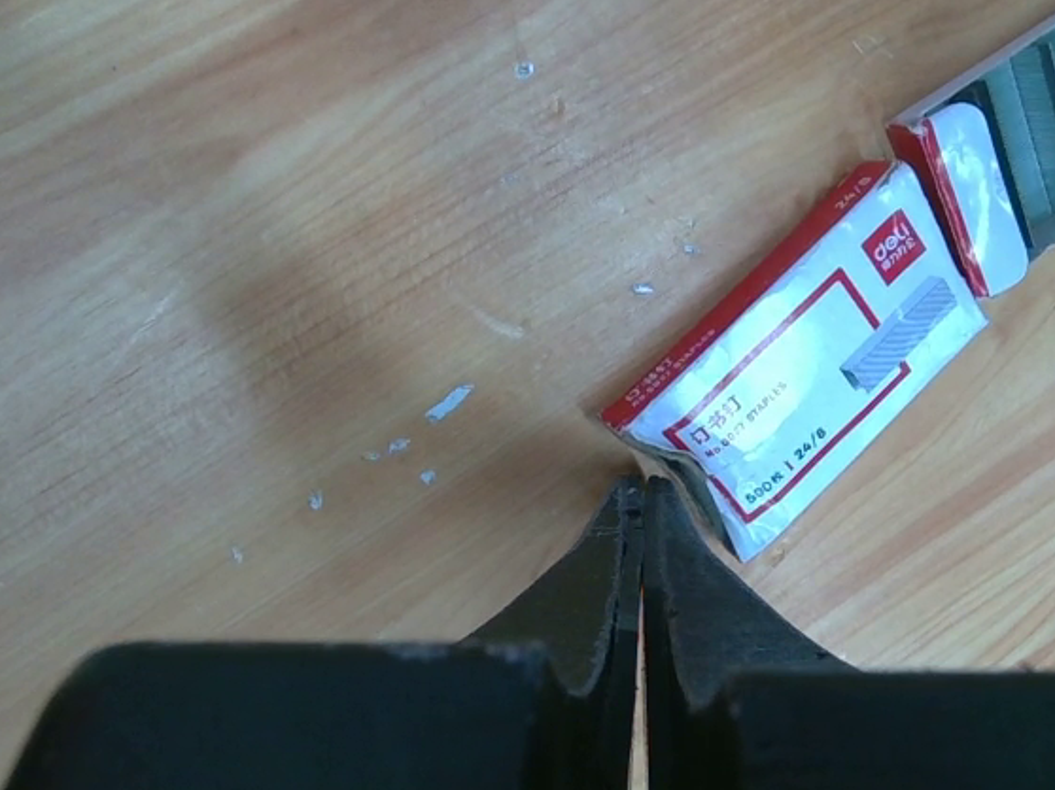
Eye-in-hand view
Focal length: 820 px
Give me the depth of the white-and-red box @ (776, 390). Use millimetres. It's about 144 millimetres away.
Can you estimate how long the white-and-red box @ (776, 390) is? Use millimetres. I'd put the white-and-red box @ (776, 390) at 64 millimetres.
